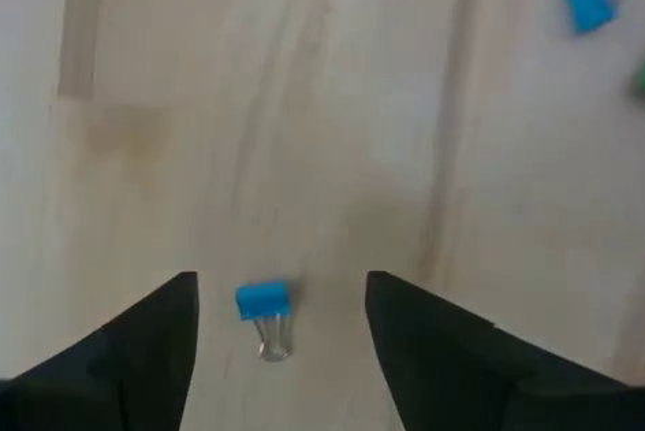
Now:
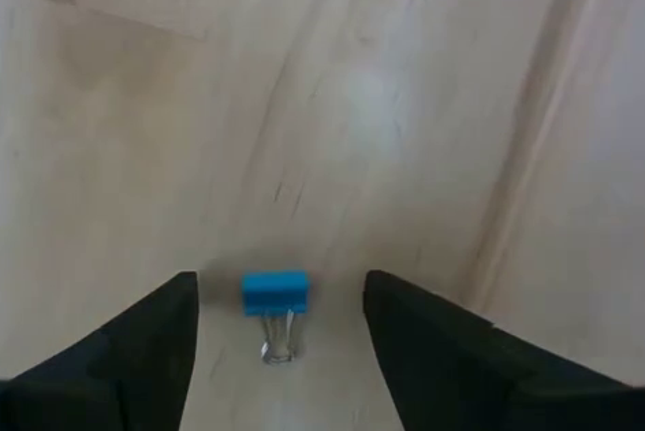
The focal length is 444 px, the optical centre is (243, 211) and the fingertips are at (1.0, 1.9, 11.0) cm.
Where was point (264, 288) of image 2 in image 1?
[253, 295]
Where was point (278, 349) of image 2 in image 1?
[272, 348]
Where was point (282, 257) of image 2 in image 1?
[266, 271]
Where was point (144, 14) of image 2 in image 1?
[141, 99]
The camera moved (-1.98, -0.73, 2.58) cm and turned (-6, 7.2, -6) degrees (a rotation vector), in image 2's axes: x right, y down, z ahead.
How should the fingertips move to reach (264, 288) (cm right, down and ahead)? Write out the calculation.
Same point in image 1: (253, 295)
Lens distortion: small
With the camera's turn undone = (253, 295) rotated by (6, -7.2, 6) degrees = (191, 246)
Parallax in x = 191 - 264 = -73 px
Pixels from centre = 191 - 243 = -52 px
Depth = (focal length * move right - pixels from centre * move ahead) / parallax = (444 * (-1.98) - (-52) * 2.58) / (-73) = (-879.12 - (-134.16)) / (-73) = -744.96 / (-73) = 10.2 cm
Right of the camera = (x - centre x) * depth / focal length = (264 - 243) * 10.2 / 444 = 0.5 cm
Down from the camera = (y - centre y) * depth / focal length = (288 - 211) * 10.2 / 444 = 1.8 cm
Offset = (right, down, depth) - fingertips = (0.5, 1.8, 10.2) - (1.0, 1.9, 11.0) = (-0.5, -0.1, -0.8) cm
Would the fingertips close on that exact spot? yes
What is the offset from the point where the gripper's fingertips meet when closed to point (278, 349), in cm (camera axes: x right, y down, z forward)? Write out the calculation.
Same point in image 1: (272, 348)
Lens distortion: small
With the camera's turn undone = (272, 348) rotated by (6, -7.2, 6) degrees = (204, 298)
Parallax in x = 204 - 278 = -74 px
Pixels from centre = 204 - 243 = -39 px
Depth = (focal length * move right - pixels from centre * move ahead) / parallax = (444 * (-1.98) - (-39) * 2.58) / (-74) = (-879.12 - (-100.62)) / (-74) = -778.5 / (-74) = 10.5 cm
Right of the camera = (x - centre x) * depth / focal length = (278 - 243) * 10.5 / 444 = 0.8 cm
Down from the camera = (y - centre y) * depth / focal length = (349 - 211) * 10.5 / 444 = 3.3 cm
Offset = (right, down, depth) - fingertips = (0.8, 3.3, 10.5) - (1.0, 1.9, 11.0) = (-0.2, 1.4, -0.5) cm
Would the fingertips close on that exact spot? maybe
